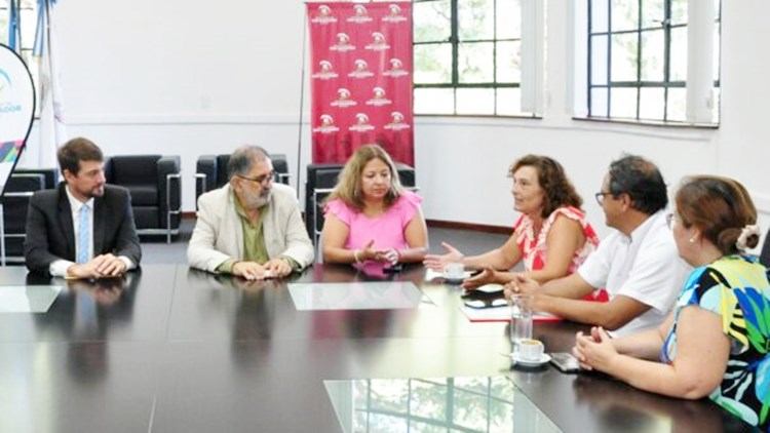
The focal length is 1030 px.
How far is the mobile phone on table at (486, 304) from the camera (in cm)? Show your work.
Opposite edges: (463, 304), (508, 302)
Physical size ≈ 15.4 cm
Size in the image = √((508 − 463)² + (304 − 302)²) = 45 px
Depth = focal length × physical size / size in the image = 1030 × 15.4 / 45 = 352.5 cm
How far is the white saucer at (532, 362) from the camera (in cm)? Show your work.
Opposite edges: (511, 361), (551, 359)
Physical size ≈ 10.6 cm
Size in the image = √((551 − 511)² + (361 − 359)²) = 40 px
Depth = focal length × physical size / size in the image = 1030 × 10.6 / 40 = 272.9 cm
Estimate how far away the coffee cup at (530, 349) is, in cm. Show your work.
Opposite edges: (517, 350), (544, 350)
Physical size ≈ 7.3 cm
Size in the image = 544 − 517 = 27 px
Depth = focal length × physical size / size in the image = 1030 × 7.3 / 27 = 278.5 cm
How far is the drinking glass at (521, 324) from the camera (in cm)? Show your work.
Opposite edges: (515, 295), (515, 352)
Physical size ≈ 16.6 cm
Size in the image = 352 − 295 = 57 px
Depth = focal length × physical size / size in the image = 1030 × 16.6 / 57 = 300.0 cm
